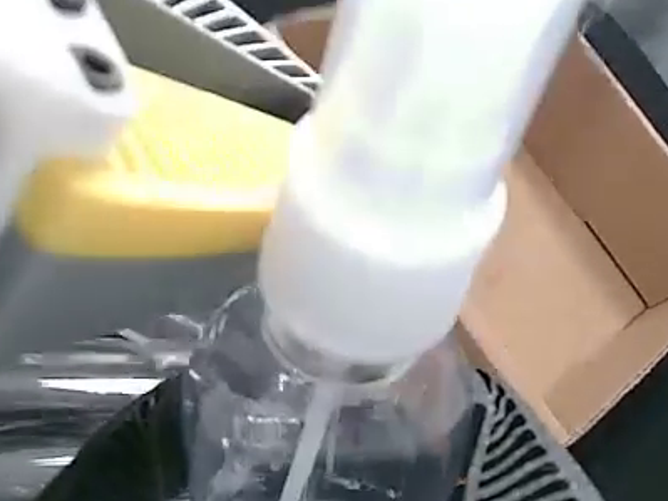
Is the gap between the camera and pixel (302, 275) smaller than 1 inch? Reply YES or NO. NO
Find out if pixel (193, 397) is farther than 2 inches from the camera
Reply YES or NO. YES
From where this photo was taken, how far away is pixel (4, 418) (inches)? 7.7 inches
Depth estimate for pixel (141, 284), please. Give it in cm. 8.4 centimetres
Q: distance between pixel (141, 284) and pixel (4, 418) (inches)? 5.3 inches
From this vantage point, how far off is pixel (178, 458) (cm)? 11.1 centimetres
